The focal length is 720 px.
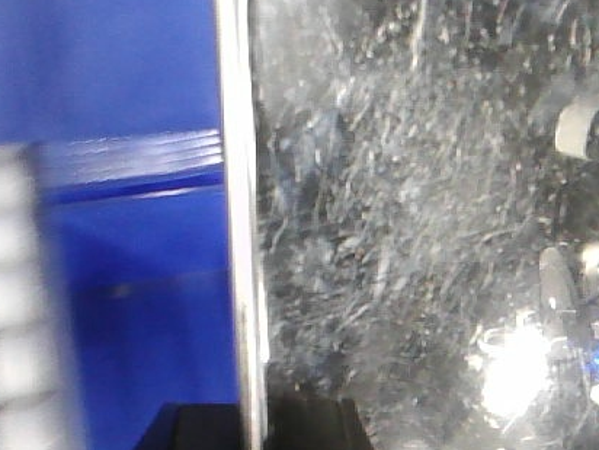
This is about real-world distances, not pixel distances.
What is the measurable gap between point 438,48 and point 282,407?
0.247 feet

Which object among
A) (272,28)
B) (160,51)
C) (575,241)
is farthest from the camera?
(160,51)

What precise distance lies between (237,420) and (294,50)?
0.067 metres

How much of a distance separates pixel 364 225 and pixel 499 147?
33 millimetres

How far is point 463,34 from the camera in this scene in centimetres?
14.2

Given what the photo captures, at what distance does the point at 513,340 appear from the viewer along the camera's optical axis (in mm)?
164

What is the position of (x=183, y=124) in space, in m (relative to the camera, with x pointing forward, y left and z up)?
(0.369, 0.060, 0.052)

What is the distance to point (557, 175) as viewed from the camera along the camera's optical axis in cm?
15.8

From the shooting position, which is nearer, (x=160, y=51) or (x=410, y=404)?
(x=410, y=404)

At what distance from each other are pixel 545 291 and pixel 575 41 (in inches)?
2.11

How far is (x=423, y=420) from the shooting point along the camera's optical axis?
16.3 cm

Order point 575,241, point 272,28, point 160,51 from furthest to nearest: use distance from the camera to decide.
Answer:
point 160,51 → point 575,241 → point 272,28

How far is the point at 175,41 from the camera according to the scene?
33.0cm

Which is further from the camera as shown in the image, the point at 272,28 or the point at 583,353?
the point at 583,353

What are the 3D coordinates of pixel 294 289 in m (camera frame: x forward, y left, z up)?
(0.142, 0.001, -0.013)

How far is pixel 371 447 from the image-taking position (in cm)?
10.1

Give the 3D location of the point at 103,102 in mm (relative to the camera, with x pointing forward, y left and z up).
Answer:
(346, 95, 60)

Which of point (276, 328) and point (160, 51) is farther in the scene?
point (160, 51)

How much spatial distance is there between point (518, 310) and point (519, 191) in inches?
1.06

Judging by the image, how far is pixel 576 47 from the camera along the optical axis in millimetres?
149

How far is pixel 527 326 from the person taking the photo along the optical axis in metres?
0.165

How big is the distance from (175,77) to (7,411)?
0.171 meters

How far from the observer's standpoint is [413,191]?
0.486 feet
